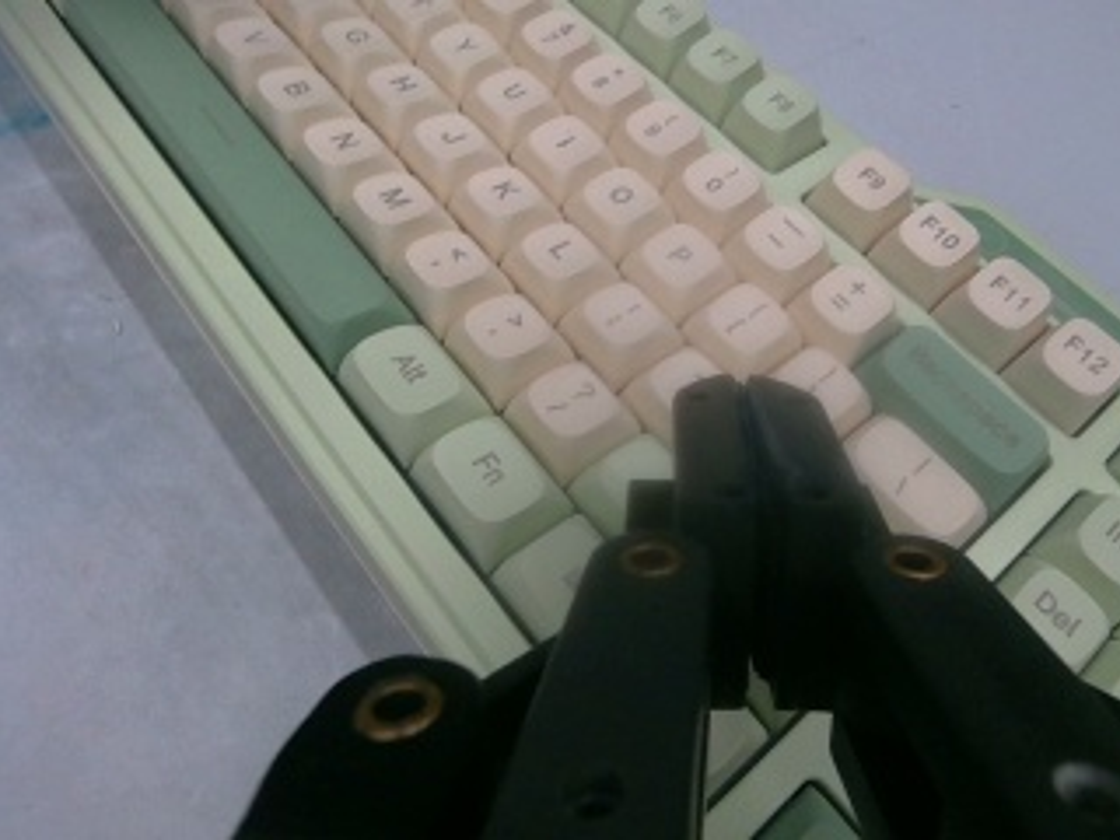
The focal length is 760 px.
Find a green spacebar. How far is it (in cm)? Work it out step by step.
Pixel: (316, 271)
Edge pixels: (197, 192), (267, 140)
Apparent span = √((267 - 197)² + (192 - 140)²) = 87 px
Real span ≈ 1.7 cm
Depth = focal length · real span / apparent span = 760 · 1.7 / 87 = 14.9 cm
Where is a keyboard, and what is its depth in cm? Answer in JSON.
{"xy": [505, 211], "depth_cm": 15.0}
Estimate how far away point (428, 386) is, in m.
0.128
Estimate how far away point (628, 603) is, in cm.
6.6
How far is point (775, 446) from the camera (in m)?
0.086
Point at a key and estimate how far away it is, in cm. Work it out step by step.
Pixel: (481, 477)
Edge pixels: (448, 434), (528, 540)
Apparent span = √((528 - 448)² + (540 - 434)²) = 133 px
Real span ≈ 2.2 cm
Depth = focal length · real span / apparent span = 760 · 2.2 / 133 = 12.6 cm
